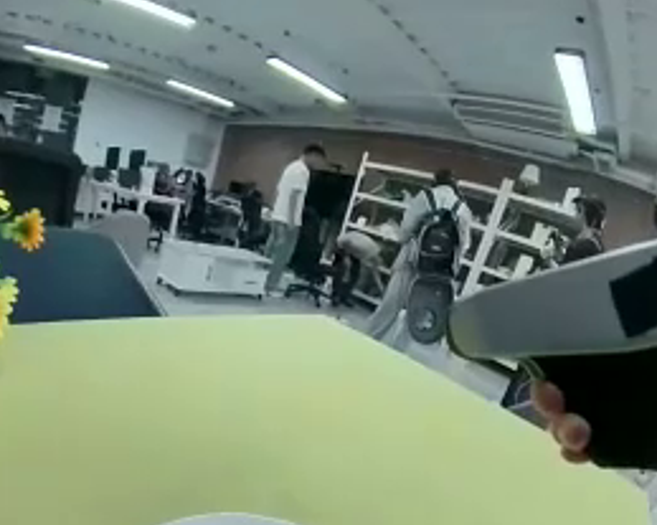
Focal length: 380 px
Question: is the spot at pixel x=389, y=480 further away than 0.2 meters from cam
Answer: yes

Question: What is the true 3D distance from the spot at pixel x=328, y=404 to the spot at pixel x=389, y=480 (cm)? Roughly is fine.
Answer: approx. 12 centimeters

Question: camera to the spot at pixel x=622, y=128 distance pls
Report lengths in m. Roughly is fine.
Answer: approx. 3.09 meters

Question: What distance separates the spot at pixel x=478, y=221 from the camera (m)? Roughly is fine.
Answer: approx. 4.37 meters

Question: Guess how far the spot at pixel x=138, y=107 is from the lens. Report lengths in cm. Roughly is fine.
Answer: approx. 556 centimeters

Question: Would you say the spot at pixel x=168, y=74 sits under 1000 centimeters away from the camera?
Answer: yes

